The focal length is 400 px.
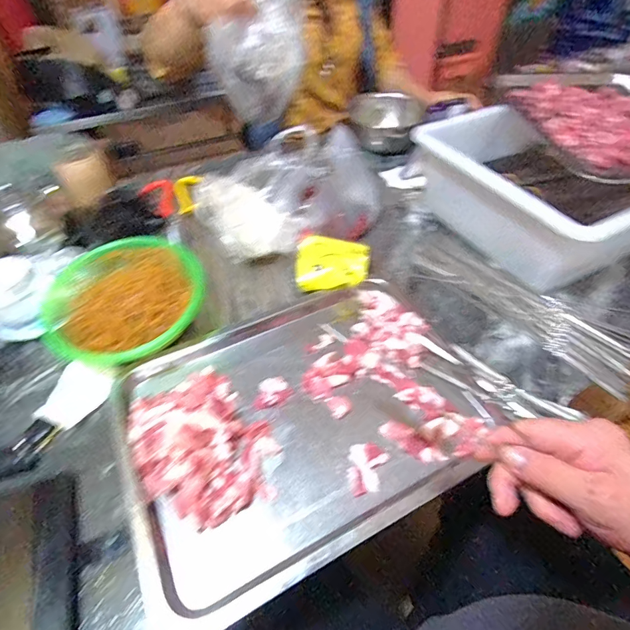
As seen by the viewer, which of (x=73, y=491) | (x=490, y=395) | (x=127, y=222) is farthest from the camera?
(x=127, y=222)

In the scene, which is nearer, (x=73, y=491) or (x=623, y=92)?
(x=73, y=491)

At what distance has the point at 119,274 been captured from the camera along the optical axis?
1.658 ft

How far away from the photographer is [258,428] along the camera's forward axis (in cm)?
43.2

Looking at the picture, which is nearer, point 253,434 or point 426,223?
point 253,434

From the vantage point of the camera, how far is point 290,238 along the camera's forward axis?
590 millimetres

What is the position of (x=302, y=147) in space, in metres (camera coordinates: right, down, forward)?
(-0.021, -0.293, 0.689)

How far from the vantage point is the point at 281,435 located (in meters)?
0.431

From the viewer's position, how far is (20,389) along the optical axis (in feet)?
1.555

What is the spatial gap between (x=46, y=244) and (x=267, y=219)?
0.338 m

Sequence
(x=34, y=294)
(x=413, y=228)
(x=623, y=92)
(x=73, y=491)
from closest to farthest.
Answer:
(x=73, y=491) < (x=34, y=294) < (x=413, y=228) < (x=623, y=92)

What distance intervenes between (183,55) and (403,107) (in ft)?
1.583

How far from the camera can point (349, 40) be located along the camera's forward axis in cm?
98.4

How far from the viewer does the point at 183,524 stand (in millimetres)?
369

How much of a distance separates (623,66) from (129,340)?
227.5 centimetres

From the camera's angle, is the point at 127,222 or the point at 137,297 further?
the point at 127,222

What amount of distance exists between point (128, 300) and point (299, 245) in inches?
9.49

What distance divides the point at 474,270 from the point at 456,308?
0.325ft

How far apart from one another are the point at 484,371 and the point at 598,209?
44.2cm

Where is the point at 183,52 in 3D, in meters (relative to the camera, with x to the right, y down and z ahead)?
(-0.238, -0.476, 0.717)

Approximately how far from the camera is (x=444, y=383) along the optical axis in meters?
0.480

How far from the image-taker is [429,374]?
0.486 metres

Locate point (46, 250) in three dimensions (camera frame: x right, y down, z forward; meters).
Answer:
(-0.408, -0.099, 0.601)
